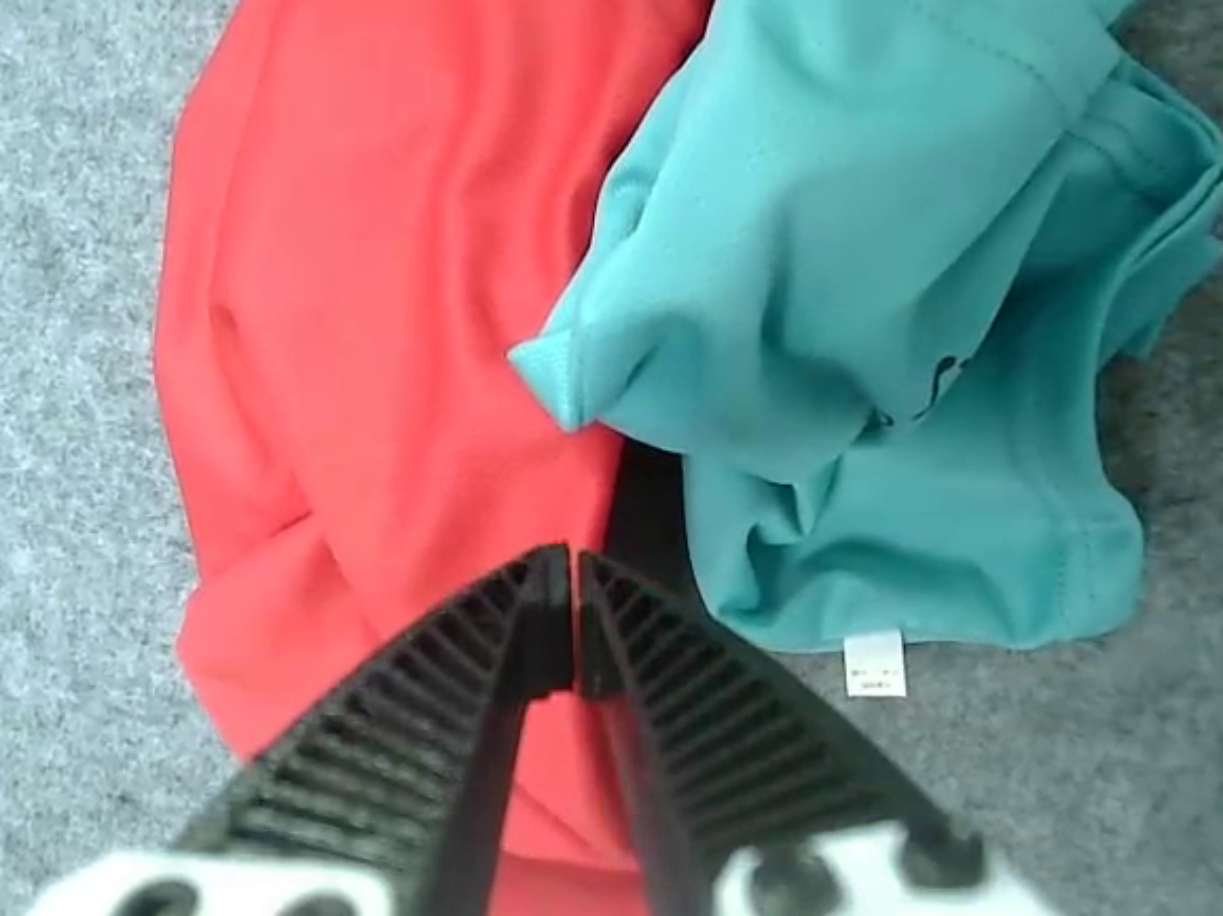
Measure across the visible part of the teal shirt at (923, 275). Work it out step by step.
Physical span ≈ 13.4 cm
Opposite edges: (576, 275), (1205, 275)
Span in pixels = 1205 - 576 = 629 px
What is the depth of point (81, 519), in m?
0.292
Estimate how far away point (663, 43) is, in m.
0.195
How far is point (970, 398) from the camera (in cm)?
19.6
